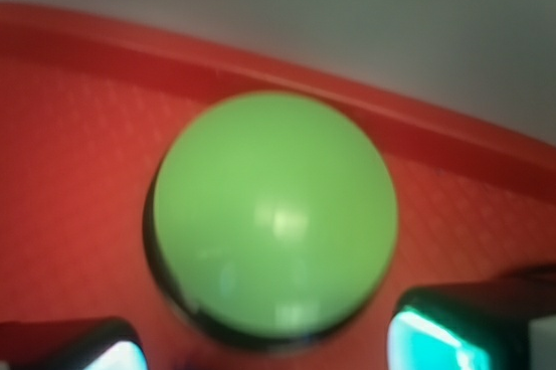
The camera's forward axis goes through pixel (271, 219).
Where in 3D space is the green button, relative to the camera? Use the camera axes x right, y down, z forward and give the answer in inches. [0.0, -0.2, 3.5]
